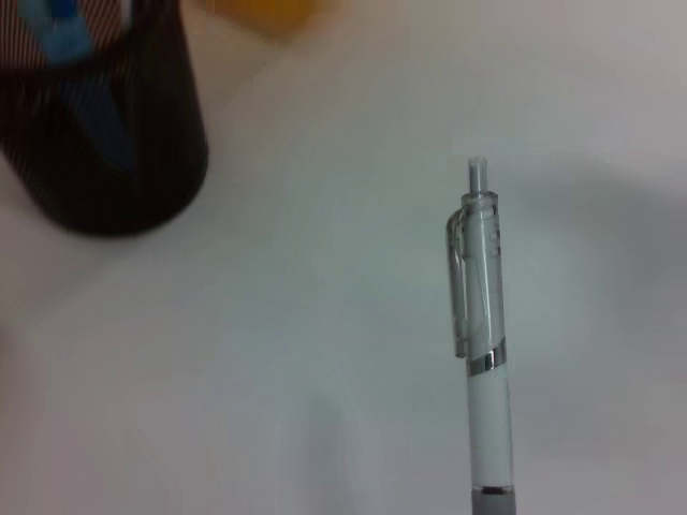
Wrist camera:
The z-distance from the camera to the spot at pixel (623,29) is 0.332 m.
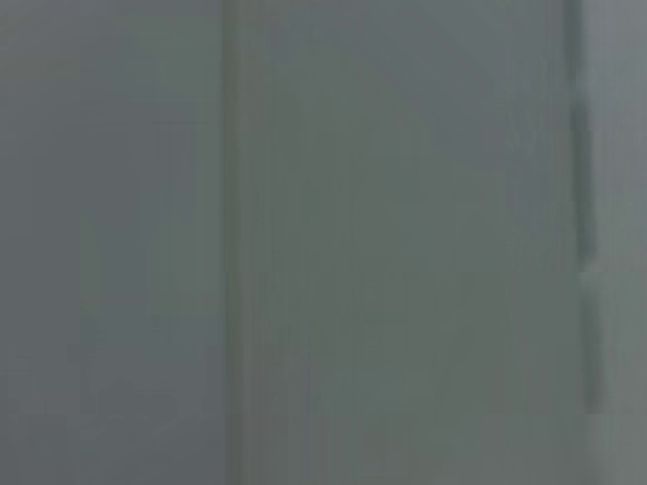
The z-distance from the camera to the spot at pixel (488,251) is 0.816 m.
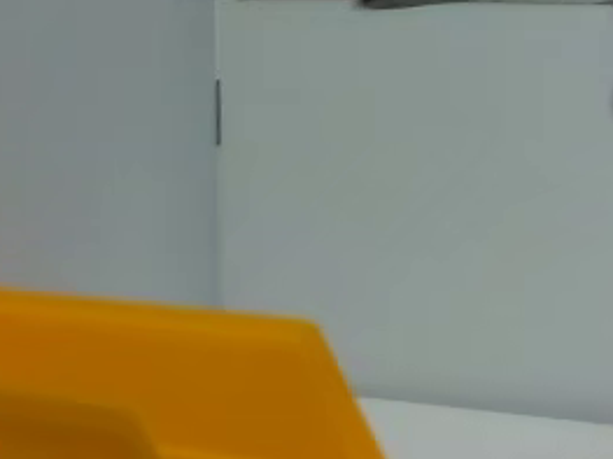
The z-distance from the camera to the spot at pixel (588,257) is 0.871 m.
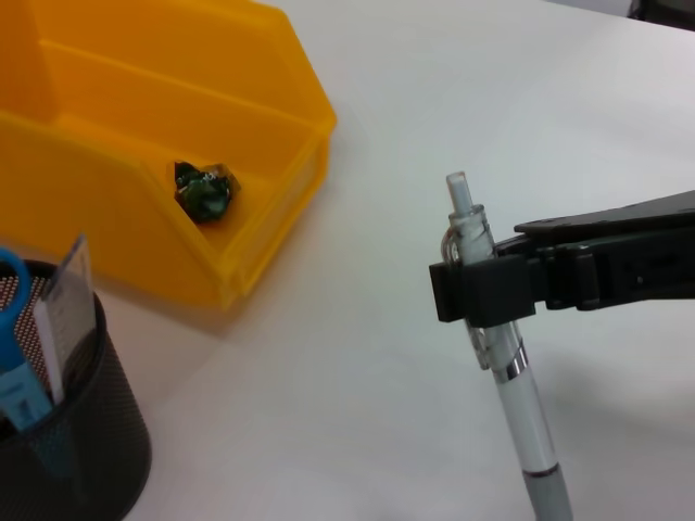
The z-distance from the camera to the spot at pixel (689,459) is 0.329 m.
